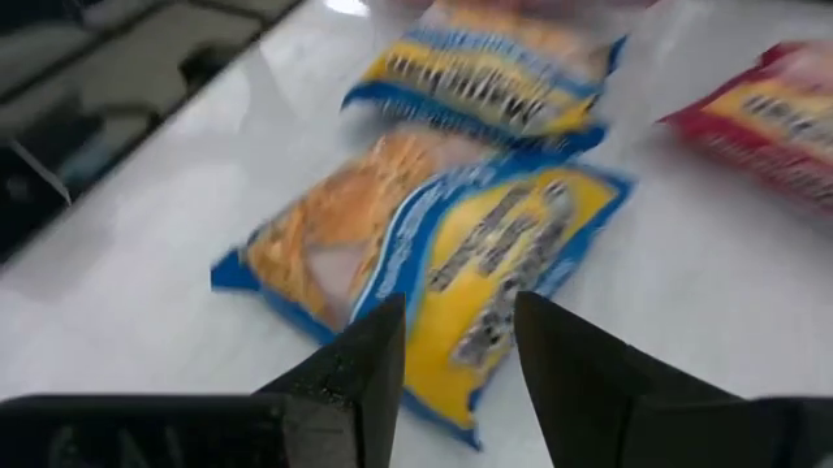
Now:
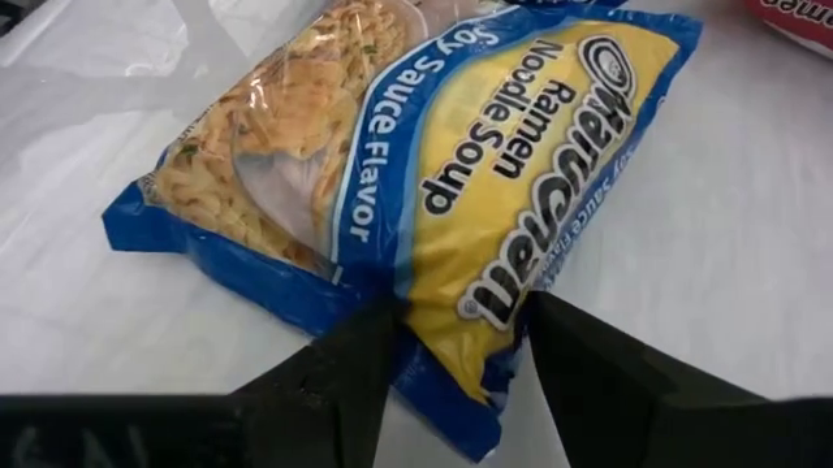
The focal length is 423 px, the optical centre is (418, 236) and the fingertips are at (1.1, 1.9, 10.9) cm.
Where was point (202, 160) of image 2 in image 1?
[282, 244]
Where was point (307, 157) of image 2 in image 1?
[353, 248]
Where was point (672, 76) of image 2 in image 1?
[608, 213]
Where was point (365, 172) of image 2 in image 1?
[391, 262]
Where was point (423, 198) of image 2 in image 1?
[428, 281]
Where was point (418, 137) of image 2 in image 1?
[430, 241]
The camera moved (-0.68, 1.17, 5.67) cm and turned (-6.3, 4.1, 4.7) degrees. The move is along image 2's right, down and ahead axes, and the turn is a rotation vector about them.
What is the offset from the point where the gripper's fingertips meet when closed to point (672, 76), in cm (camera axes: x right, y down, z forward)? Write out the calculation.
In image 1: (608, 213)
Lens distortion: small
With the camera's turn undone = (608, 213) rotated by (6.3, -4.1, -4.7) degrees = (571, 153)
Disparity in x = 571 - 672 = -101 px
Pixels from centre = 571 - 418 = 153 px
Depth = (focal length · move right - pixels from centre · move ahead) / disparity = (423 · (-0.68) - 153 · 5.67) / (-101) = (-287.64 - 867.51) / (-101) = -1155.15 / (-101) = 11.4 cm
Right of the camera = (x - centre x) · depth / focal length = (672 - 418) · 11.4 / 423 = 6.8 cm
Down from the camera = (y - centre y) · depth / focal length = (76 - 236) · 11.4 / 423 = -4.3 cm
From the fingertips = (right, down, depth) - fingertips = (6.8, -4.3, 11.4) - (1.1, 1.9, 10.9) = (5.7, -6.2, 0.5) cm
Between the fingers? no
